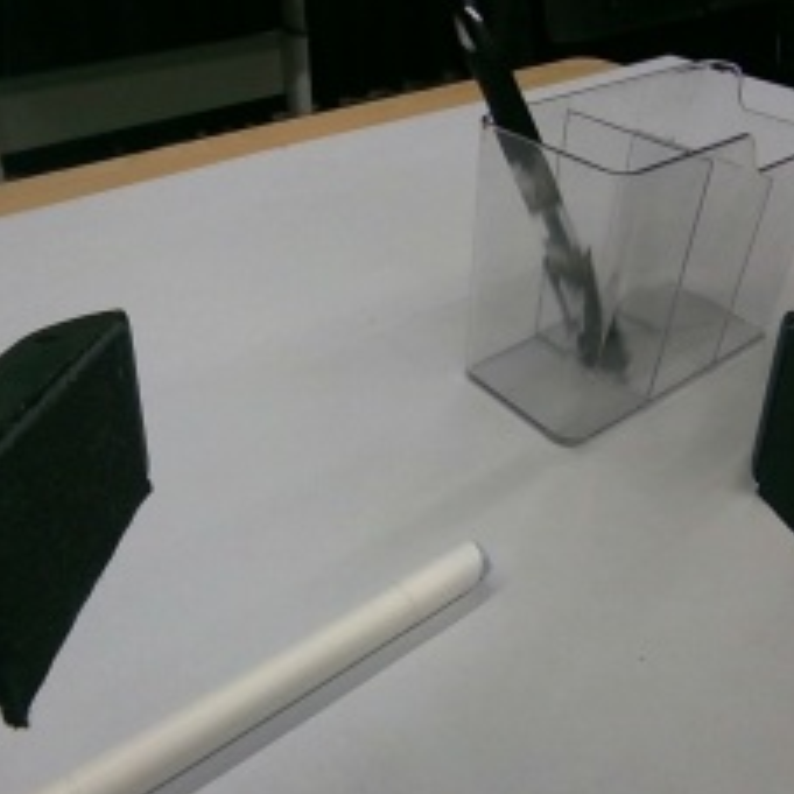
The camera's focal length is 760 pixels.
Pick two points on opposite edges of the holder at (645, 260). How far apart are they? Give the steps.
Actual size ≈ 12.9 cm
Opposite edges: (641, 408), (661, 73)
Apparent size = sqrt((661 - 641)^2 + (408 - 73)^2) = 336 px
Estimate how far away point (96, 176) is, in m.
0.509
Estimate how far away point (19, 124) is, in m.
1.557
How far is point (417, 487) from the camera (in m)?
0.253
